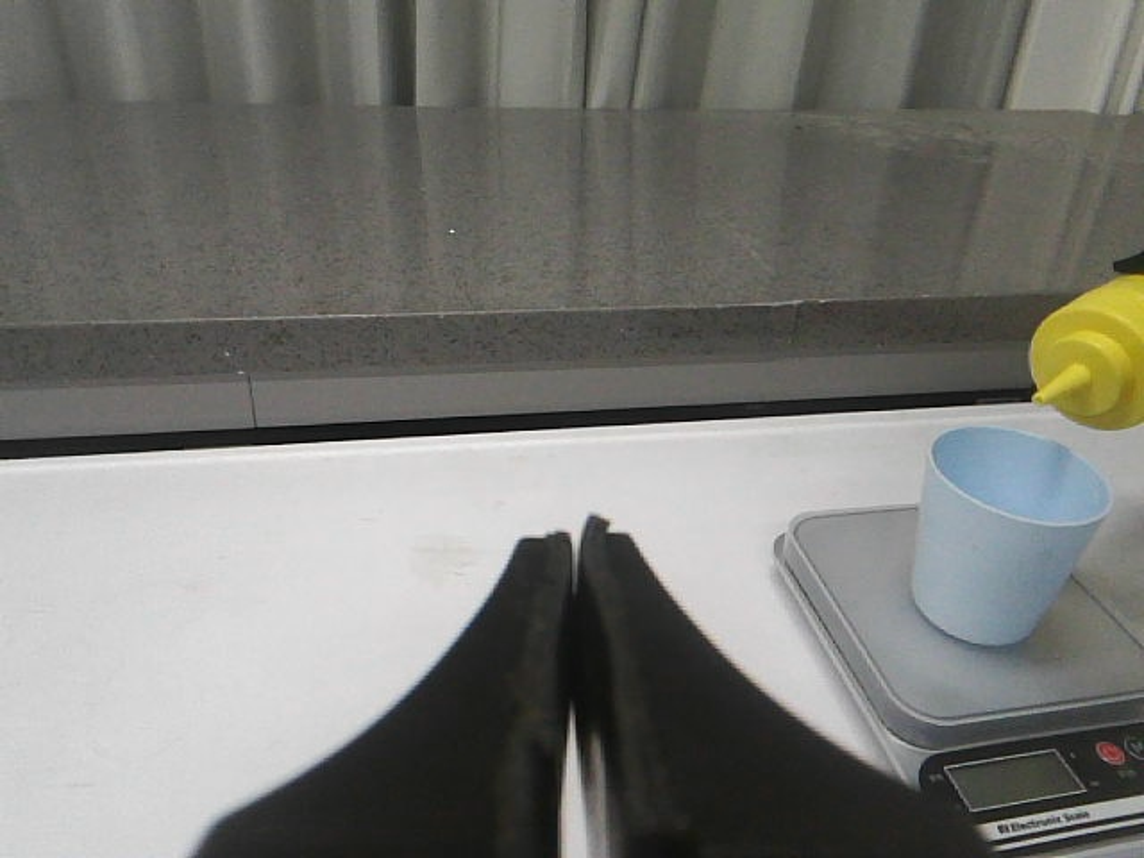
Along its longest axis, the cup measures 10 centimetres.
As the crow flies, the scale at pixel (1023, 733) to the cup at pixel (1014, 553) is 8 centimetres.
